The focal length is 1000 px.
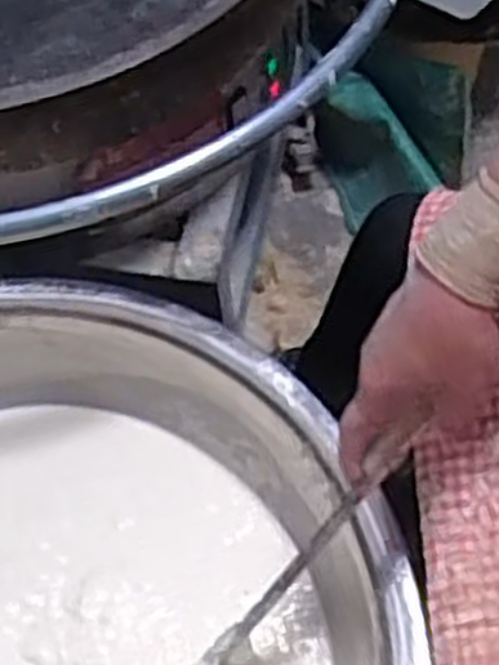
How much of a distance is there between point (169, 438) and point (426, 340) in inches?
13.97

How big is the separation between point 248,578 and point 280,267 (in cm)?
57.2

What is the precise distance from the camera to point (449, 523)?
630mm

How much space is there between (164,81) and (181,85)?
1.9 cm

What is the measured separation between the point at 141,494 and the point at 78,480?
0.054 meters

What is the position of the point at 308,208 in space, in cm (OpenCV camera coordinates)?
(7.6, -16.1, 128.1)

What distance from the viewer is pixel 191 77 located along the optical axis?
69.3 centimetres

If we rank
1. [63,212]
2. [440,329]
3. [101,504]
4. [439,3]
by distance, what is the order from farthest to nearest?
[439,3] → [101,504] → [63,212] → [440,329]

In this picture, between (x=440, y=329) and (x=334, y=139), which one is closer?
(x=440, y=329)

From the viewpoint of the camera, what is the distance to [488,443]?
631mm

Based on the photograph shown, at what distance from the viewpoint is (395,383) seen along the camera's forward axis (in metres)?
0.514

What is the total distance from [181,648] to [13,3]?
473 millimetres

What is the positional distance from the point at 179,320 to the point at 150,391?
0.078 meters

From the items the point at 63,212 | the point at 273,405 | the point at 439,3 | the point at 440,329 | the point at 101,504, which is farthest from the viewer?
the point at 439,3

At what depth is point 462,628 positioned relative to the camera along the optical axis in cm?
60.4

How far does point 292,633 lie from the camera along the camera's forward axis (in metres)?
0.723

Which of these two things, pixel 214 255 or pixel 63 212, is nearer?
pixel 63 212

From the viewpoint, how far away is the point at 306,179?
129.2 centimetres

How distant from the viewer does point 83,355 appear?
794 millimetres

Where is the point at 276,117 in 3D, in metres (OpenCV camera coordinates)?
(0.018, -0.146, 0.669)

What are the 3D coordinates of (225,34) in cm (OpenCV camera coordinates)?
(-1.7, -20.9, 68.3)

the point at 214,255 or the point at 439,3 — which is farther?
the point at 439,3

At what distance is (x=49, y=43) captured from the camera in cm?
66.2
